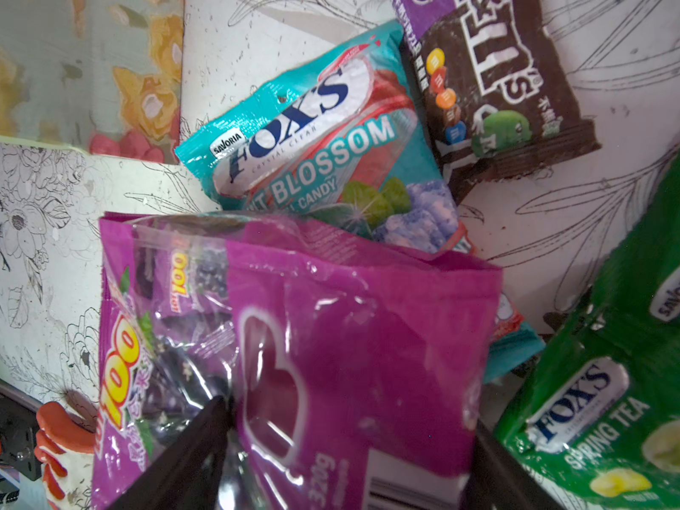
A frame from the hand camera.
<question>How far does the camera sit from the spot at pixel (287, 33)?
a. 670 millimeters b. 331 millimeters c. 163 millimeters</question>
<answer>c.</answer>
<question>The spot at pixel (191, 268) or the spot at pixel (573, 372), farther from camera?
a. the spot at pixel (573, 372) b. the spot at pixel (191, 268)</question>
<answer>a.</answer>
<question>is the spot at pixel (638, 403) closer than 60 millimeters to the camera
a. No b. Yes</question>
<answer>a.</answer>
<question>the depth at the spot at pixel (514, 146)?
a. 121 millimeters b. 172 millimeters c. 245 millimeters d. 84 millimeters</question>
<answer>a.</answer>
